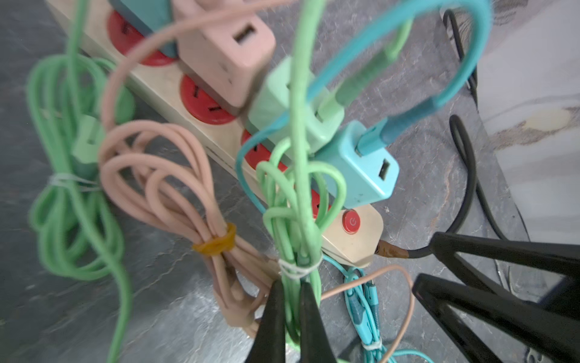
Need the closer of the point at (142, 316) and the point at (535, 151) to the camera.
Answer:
the point at (142, 316)
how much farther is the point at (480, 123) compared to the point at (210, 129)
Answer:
8.7 inches
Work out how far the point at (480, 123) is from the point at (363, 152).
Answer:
14.9 inches
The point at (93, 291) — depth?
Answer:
4.2 inches
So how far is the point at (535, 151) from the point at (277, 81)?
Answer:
19.0 inches
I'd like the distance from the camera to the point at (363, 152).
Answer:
3.5 inches
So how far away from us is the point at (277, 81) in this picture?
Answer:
3.5 inches
